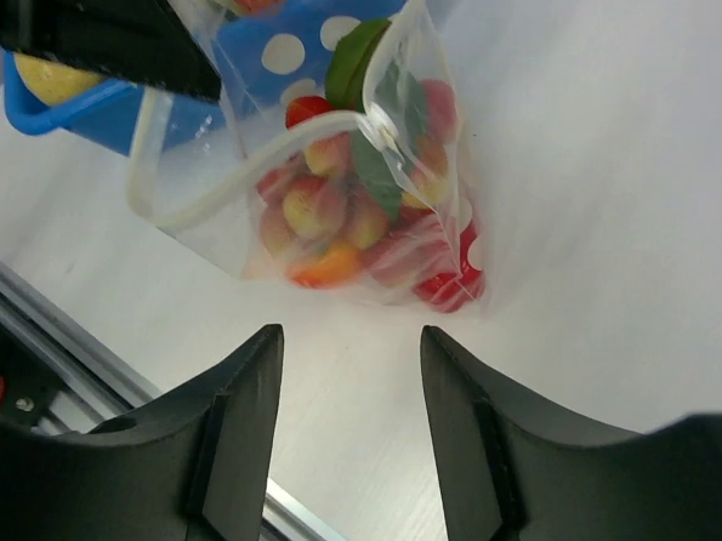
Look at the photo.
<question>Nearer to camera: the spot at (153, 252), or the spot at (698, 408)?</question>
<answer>the spot at (698, 408)</answer>
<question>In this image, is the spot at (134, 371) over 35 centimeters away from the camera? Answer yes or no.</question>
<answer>yes</answer>
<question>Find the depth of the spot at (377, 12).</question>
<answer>40.3 centimeters</answer>
